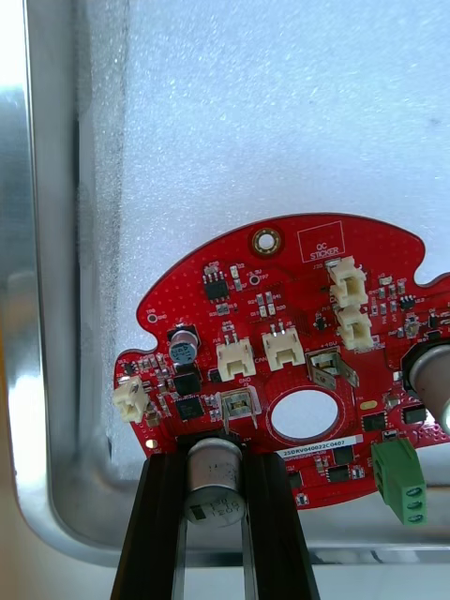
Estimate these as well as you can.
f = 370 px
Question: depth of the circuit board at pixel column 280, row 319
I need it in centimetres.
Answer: 10.9 centimetres

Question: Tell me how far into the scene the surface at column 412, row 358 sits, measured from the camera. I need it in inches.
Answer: 4.6 inches

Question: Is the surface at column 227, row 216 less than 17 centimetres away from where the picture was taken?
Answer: yes

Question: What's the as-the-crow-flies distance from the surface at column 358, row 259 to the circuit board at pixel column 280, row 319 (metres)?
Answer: 0.028 metres

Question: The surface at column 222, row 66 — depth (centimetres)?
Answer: 10.3 centimetres

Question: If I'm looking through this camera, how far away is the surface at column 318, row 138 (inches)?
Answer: 4.4 inches

